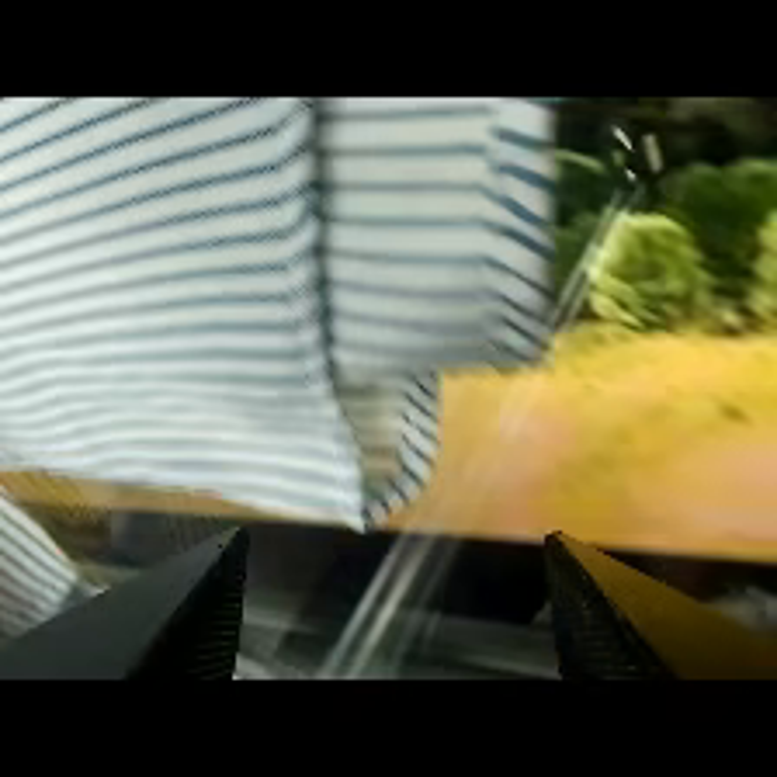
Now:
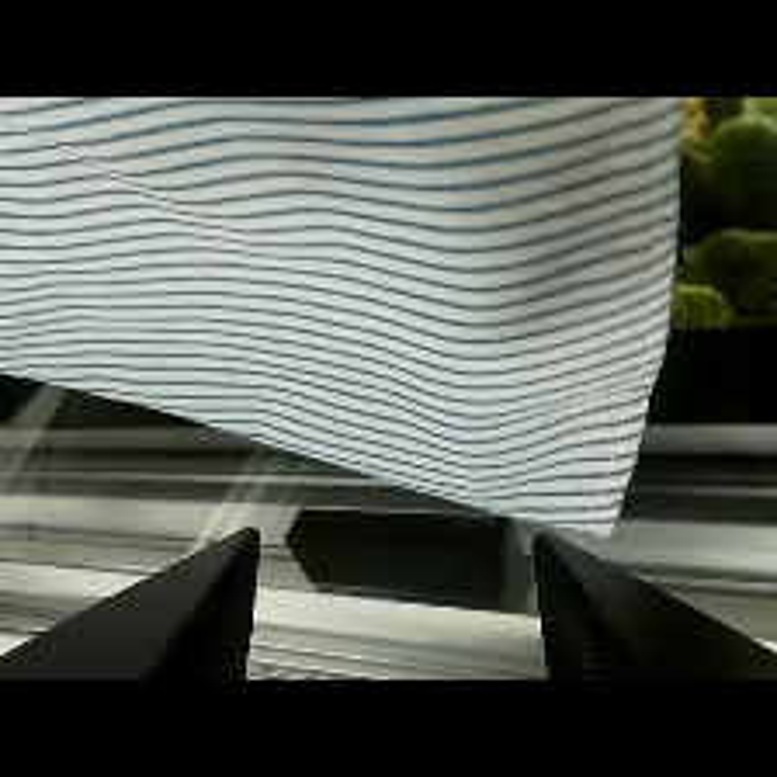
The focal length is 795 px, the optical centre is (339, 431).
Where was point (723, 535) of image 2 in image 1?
out of view
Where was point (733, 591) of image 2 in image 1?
out of view
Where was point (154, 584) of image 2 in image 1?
on the gripper
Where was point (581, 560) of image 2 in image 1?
on the gripper
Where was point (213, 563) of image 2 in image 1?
on the gripper
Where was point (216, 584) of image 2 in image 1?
on the gripper
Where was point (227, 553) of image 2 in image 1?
on the gripper
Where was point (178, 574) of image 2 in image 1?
on the gripper
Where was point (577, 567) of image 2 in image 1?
on the gripper
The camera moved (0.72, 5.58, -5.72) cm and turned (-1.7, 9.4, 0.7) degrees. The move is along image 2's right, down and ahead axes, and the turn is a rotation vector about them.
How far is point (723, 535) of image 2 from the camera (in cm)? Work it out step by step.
Match in image 1: out of view, so can't triangulate
Estimated depth ≈ 27.3 cm
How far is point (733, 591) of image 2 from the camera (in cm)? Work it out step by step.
Match in image 1: out of view, so can't triangulate
Estimated depth ≈ 28.7 cm
